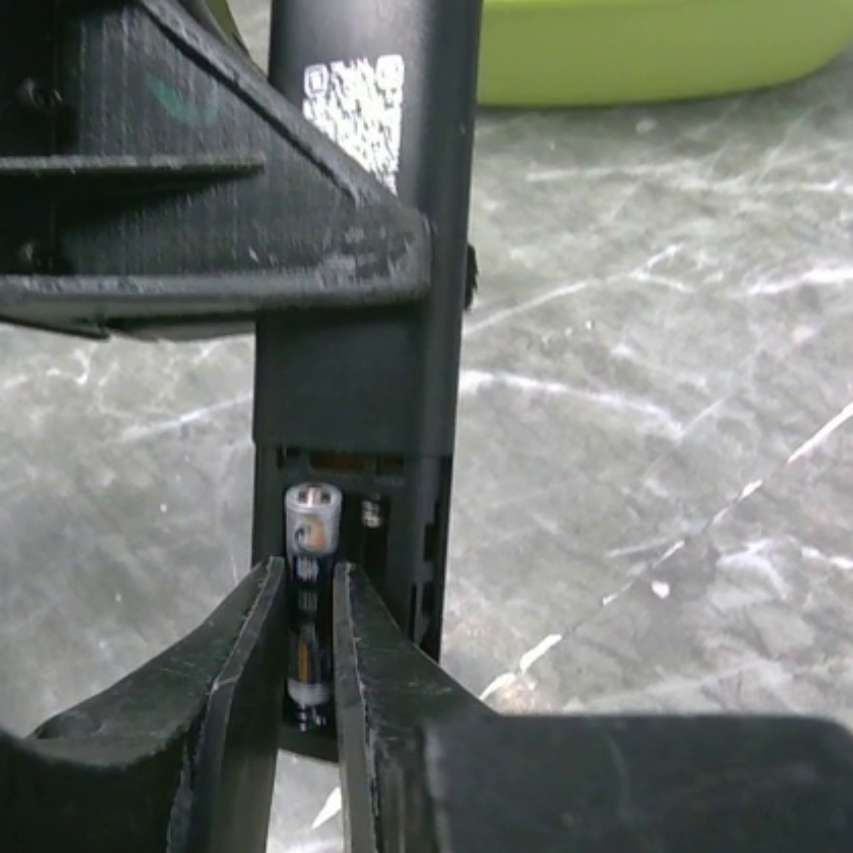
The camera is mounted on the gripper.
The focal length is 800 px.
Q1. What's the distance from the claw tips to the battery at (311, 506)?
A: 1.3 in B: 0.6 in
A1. B: 0.6 in

